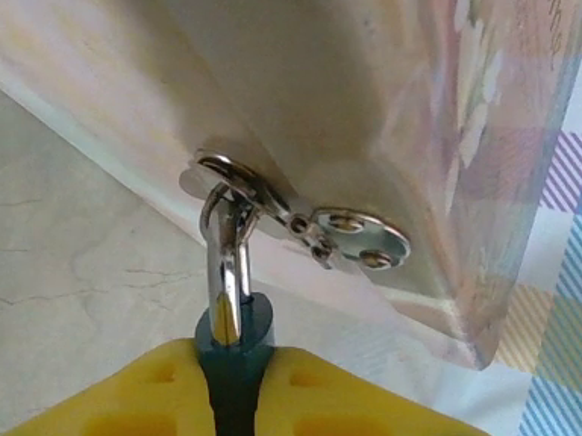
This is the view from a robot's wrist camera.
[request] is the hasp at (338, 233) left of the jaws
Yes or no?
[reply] no
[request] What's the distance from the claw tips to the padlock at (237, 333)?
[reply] Looks like 1.2 centimeters.
